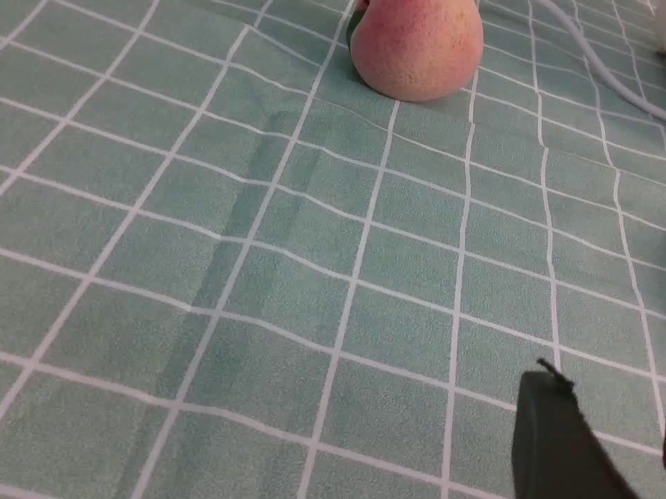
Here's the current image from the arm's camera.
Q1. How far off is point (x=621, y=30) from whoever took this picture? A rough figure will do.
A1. 57 centimetres.

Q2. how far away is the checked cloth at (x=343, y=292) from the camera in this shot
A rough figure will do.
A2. 25 centimetres.

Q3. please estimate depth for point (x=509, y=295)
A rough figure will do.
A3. 28 centimetres.

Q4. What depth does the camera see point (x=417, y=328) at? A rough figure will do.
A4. 25 centimetres.

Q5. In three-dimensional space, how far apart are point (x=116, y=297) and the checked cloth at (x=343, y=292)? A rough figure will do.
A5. 8 centimetres.

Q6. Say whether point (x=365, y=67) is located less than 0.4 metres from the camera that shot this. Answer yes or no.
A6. Yes.

